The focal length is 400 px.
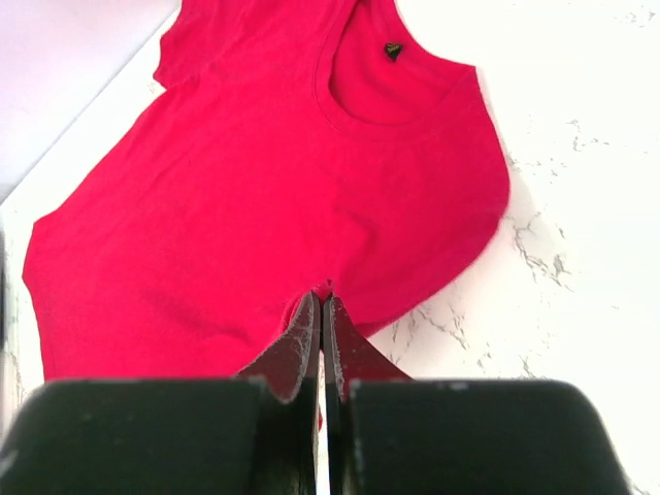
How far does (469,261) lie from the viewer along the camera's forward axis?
0.940ft

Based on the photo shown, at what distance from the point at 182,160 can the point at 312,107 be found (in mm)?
185

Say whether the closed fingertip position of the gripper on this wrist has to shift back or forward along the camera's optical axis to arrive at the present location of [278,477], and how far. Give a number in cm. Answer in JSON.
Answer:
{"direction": "back", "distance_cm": 9.8}

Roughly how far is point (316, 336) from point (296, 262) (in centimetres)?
25.9

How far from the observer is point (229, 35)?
18.65 inches

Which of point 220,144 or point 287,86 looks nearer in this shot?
point 287,86

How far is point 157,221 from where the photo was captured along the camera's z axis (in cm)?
48.0

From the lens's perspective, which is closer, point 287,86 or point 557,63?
point 557,63

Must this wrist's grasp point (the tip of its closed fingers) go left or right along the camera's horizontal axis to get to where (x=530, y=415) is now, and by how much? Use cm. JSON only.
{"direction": "right", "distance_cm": 1.8}

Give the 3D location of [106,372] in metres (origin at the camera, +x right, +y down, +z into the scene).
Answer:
(-0.266, 0.149, 0.479)

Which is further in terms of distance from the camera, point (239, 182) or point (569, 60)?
point (239, 182)

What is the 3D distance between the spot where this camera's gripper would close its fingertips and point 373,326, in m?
0.170

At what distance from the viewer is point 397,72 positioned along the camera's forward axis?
344 mm

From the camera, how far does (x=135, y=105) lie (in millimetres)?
557

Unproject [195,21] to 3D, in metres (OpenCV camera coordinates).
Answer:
(-0.170, -0.292, 0.513)

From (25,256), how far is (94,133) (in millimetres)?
238

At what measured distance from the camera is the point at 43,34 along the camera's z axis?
0.521 m

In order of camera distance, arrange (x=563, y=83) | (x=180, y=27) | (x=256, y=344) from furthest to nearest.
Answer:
(x=180, y=27) → (x=256, y=344) → (x=563, y=83)

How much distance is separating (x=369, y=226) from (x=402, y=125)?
0.087 m

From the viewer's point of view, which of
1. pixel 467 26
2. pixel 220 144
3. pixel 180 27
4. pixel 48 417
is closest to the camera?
pixel 48 417

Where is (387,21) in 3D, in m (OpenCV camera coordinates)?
(0.053, -0.203, 0.357)

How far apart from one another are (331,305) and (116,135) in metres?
0.562

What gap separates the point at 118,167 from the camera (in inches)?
21.58

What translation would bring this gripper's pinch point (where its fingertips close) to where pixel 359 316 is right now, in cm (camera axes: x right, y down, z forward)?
(2.6, 3.1, 16.2)

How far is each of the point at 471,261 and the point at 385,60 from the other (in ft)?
0.637

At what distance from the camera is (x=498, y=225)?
0.922 feet

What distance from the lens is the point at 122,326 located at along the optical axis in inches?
18.86
